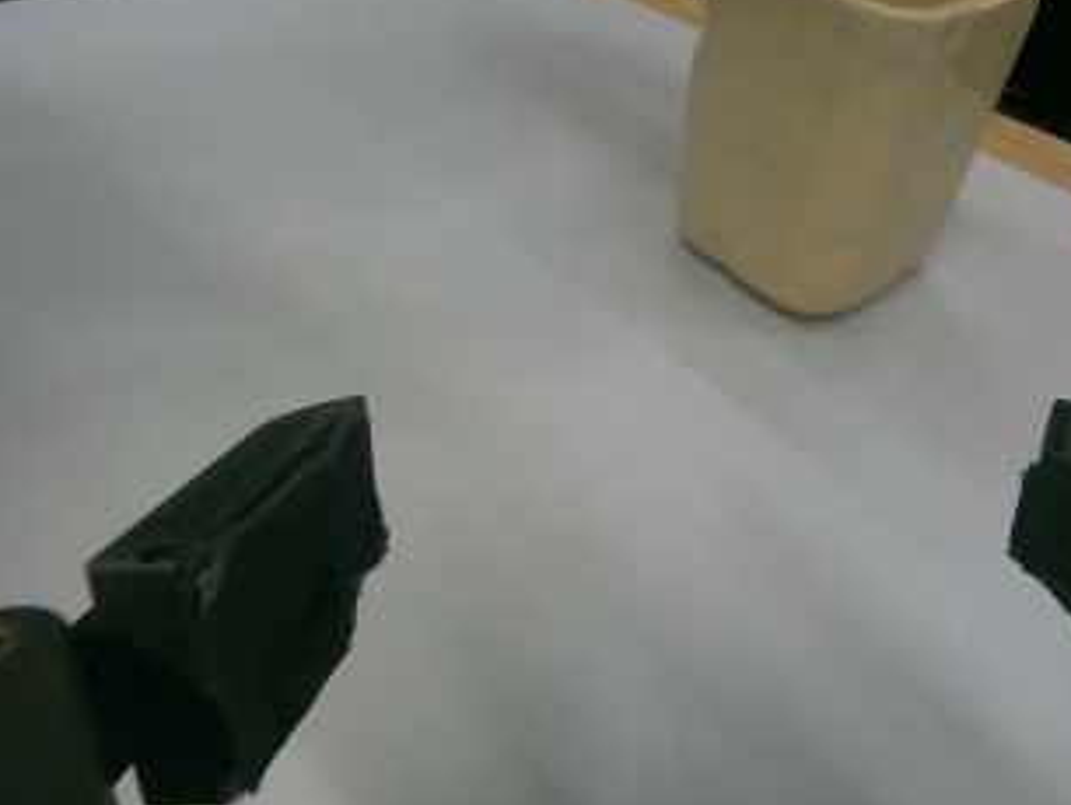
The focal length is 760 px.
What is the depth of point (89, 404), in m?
0.232
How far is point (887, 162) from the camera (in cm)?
22.8
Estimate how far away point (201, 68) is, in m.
0.388
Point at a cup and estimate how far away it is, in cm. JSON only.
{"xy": [841, 134], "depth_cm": 22.2}
